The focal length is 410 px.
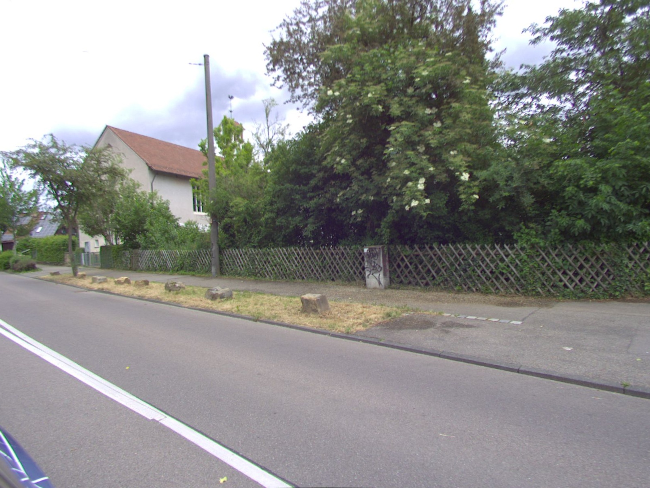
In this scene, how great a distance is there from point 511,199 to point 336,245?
5.50m

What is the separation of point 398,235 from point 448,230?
1392 mm

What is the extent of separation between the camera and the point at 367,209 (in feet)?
40.7

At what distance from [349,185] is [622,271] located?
23.0 feet

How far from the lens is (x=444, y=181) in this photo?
9348 millimetres

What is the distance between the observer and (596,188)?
8865 millimetres

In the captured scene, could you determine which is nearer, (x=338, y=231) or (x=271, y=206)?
(x=338, y=231)

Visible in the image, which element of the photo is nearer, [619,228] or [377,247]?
[619,228]

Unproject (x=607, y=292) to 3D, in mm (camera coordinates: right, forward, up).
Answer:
(6000, 8570, -996)

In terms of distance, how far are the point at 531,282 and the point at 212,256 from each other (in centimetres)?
1204

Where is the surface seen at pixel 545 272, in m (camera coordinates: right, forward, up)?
(4.91, 9.00, -0.61)

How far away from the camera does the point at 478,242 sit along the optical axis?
32.7ft

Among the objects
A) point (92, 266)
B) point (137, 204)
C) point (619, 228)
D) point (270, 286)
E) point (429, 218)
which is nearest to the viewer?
point (619, 228)

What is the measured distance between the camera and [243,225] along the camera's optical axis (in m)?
16.2

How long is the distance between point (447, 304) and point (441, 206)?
7.81ft

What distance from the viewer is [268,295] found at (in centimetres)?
1110

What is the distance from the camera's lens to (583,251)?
8.68 meters

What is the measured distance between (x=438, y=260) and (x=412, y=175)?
2396 mm

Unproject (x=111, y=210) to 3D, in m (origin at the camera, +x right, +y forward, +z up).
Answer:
(-13.79, 26.28, 2.07)

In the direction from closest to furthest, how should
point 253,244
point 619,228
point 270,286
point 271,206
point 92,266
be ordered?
point 619,228 → point 270,286 → point 271,206 → point 253,244 → point 92,266

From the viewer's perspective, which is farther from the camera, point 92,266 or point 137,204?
point 92,266

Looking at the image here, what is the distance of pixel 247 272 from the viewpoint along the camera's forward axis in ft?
51.9

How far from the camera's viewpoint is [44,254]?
39447 mm
